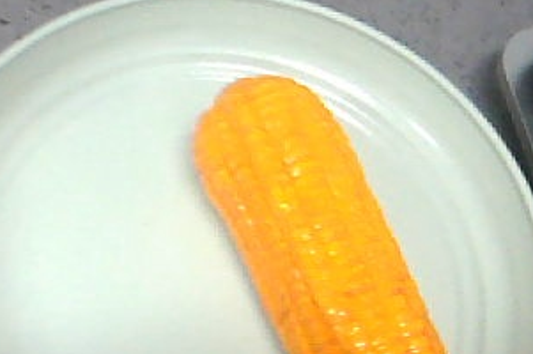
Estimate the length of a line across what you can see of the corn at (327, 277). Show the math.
Physical size ≈ 4.4 cm
Edges: (265, 309), (398, 242)
Size in the image = sqrt((398 - 265)^2 + (309 - 242)^2) = 149 px
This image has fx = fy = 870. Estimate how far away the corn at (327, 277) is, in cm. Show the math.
Depth = focal length * physical size / size in the image = 870 * 4.4 / 149 = 25.7 cm
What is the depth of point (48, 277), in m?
0.27
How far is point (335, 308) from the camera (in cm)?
24.6
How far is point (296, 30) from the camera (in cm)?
30.7
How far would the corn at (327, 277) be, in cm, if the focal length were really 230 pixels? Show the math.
Depth = focal length * physical size / size in the image = 230 * 4.4 / 149 = 6.8 cm
